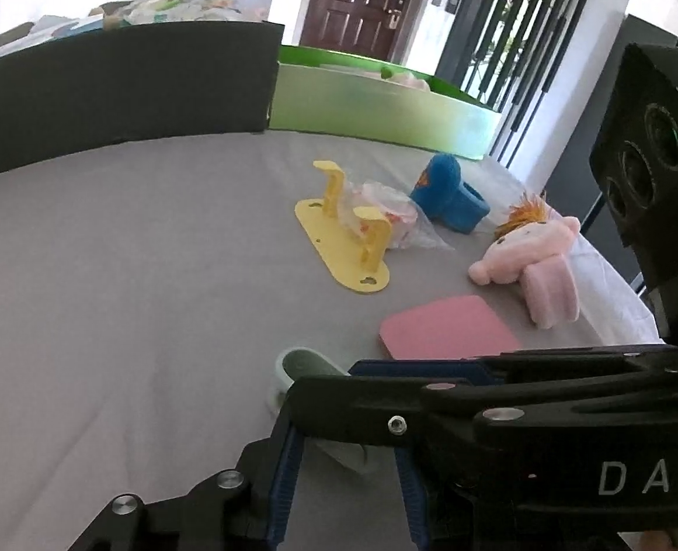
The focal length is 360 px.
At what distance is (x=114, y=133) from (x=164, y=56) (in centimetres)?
8.0

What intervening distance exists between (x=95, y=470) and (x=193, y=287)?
0.097m

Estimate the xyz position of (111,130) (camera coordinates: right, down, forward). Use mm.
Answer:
(-198, -133, 250)

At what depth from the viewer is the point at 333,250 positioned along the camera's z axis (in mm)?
205

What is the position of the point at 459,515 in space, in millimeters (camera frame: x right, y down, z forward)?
(25, 49, 59)

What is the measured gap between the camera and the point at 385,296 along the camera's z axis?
18.8 centimetres

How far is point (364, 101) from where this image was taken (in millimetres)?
330

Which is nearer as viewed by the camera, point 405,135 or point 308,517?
point 308,517

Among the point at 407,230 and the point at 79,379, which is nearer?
the point at 79,379

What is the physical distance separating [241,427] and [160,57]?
0.933 feet

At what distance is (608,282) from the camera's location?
0.910 feet

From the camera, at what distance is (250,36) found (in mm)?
252

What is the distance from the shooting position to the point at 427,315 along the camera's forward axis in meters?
0.173

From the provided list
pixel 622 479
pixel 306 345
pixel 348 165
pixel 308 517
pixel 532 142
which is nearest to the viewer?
pixel 622 479

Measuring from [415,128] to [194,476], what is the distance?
0.373m

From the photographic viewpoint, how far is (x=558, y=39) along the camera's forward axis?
1638 millimetres

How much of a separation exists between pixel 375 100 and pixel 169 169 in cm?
20.8

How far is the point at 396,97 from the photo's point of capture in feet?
1.092

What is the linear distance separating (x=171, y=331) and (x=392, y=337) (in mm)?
99

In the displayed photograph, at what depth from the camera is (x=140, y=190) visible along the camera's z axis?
0.217 metres

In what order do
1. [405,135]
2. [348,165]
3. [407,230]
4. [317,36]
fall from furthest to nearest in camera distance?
[317,36]
[405,135]
[348,165]
[407,230]

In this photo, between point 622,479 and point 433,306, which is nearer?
point 622,479

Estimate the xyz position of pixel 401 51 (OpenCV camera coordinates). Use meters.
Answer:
(0.516, -1.972, 2.658)
